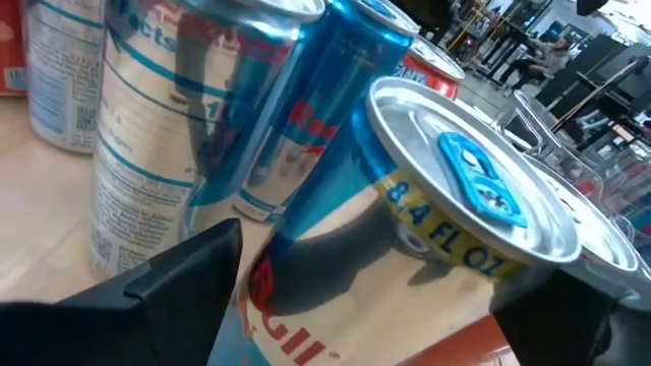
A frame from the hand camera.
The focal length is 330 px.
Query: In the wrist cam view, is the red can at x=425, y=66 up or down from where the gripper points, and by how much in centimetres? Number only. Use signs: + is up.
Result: +5.2
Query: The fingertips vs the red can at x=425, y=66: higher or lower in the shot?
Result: lower
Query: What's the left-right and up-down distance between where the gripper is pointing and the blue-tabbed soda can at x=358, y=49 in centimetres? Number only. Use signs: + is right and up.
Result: [+0.4, +5.9]
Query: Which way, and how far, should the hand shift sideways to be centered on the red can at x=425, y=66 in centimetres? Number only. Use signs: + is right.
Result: +4.6
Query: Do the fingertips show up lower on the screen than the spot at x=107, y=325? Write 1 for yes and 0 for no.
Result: 0
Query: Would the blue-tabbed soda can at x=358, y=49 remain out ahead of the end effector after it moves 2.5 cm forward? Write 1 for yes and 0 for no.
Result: 1
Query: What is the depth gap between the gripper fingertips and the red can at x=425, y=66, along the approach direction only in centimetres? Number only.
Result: 9.5
